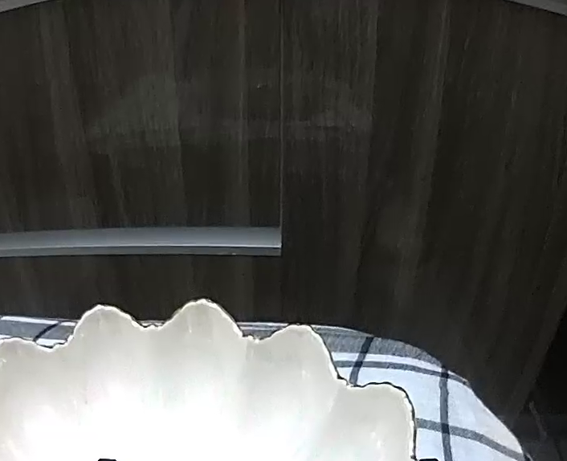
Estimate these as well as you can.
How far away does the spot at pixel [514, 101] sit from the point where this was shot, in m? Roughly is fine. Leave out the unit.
0.53
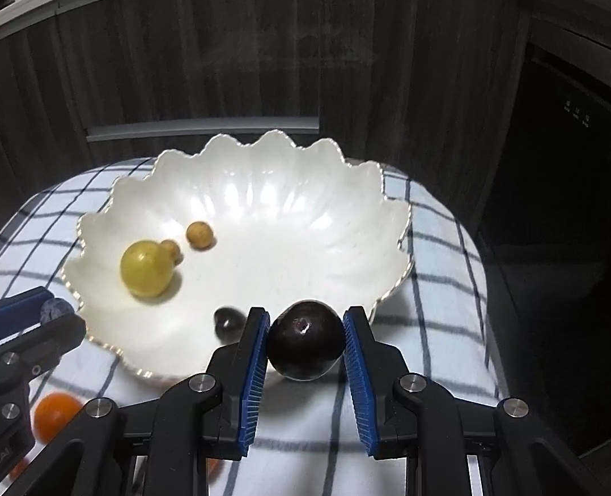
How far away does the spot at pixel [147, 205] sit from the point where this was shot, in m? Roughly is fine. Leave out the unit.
0.33
